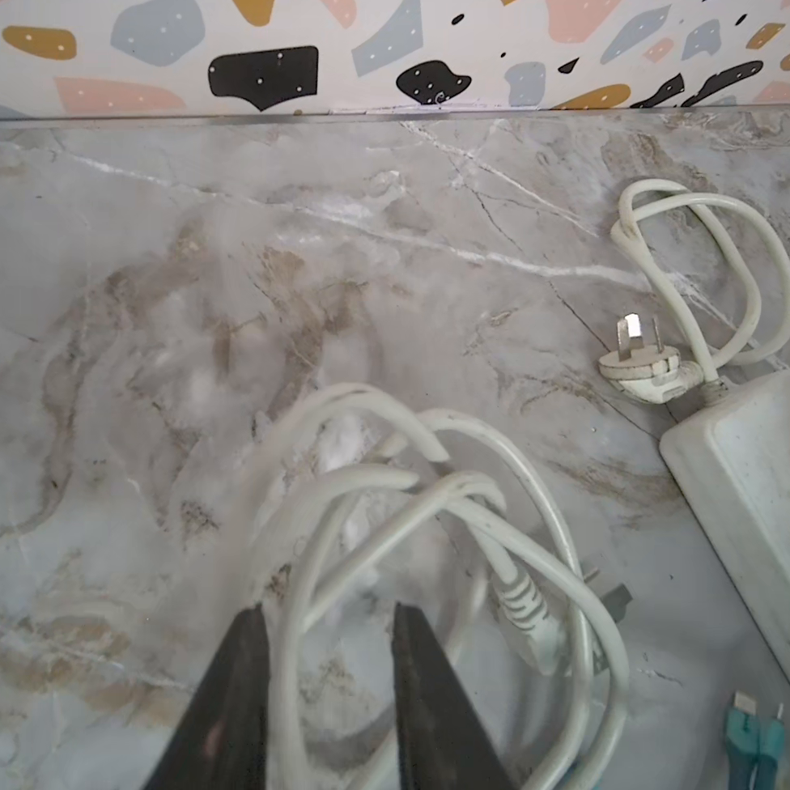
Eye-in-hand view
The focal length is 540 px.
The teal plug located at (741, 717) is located 0.224 m from the end effector's fingertips.
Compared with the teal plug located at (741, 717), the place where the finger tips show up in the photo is higher.
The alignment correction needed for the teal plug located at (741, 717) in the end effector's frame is 0.162 m right and 0.140 m down.
